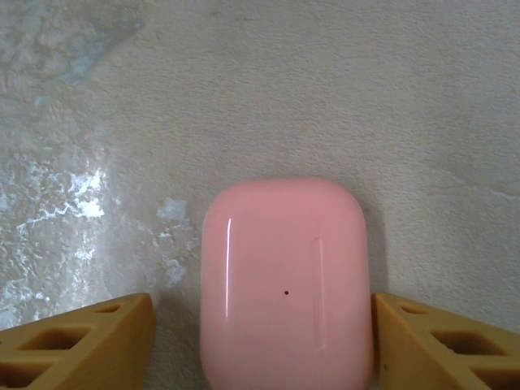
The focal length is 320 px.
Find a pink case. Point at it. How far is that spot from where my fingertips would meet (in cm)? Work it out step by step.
Where the fingertips would meet: pixel (260, 308), depth ≈ 9.4 cm
Pink case: pixel (286, 321), depth ≈ 7.6 cm
Ahead = object depth − fingertip depth = 7.6 − 9.4 = -1.8 cm
Right of the fingertips ≈ 0.6 cm
Down from the fingertips ≈ -0.3 cm
Distance = √(ahead² + right² + down²) = √((-1.8)² + 0.6² + (-0.3)²) = 1.9 cm
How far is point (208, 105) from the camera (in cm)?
11.0
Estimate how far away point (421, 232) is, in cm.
10.0
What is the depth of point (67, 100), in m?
0.11
